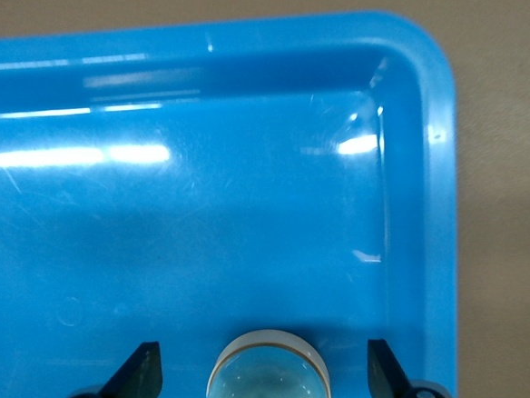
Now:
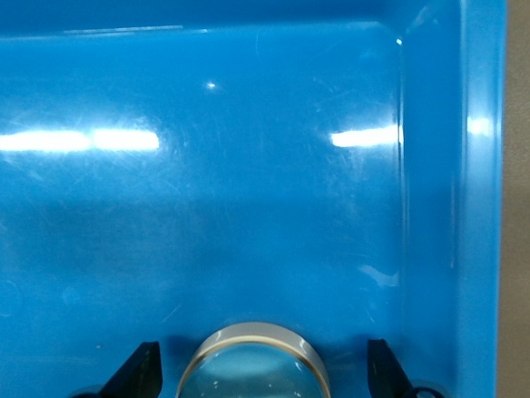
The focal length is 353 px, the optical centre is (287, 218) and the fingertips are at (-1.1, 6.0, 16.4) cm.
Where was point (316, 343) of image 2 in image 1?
[314, 330]
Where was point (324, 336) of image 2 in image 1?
[321, 323]
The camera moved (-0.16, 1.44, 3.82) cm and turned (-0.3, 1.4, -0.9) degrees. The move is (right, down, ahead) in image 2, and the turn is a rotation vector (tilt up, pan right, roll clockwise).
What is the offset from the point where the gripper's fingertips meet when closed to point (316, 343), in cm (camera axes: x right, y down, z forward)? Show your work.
Match in image 1: (314, 330)
Lens distortion: too large to triangulate
Depth by eye: about 14.7 cm
Right of the camera = (x - centre x) * depth / focal length = (316 - 287) * 14.7 / 353 = 1.2 cm
Down from the camera = (y - centre y) * depth / focal length = (343 - 218) * 14.7 / 353 = 5.2 cm
From the fingertips = (right, down, depth) - fingertips = (1.2, 5.2, 14.7) - (-1.1, 6.0, 16.4) = (2.3, -0.8, -1.7) cm
Between the fingers? maybe
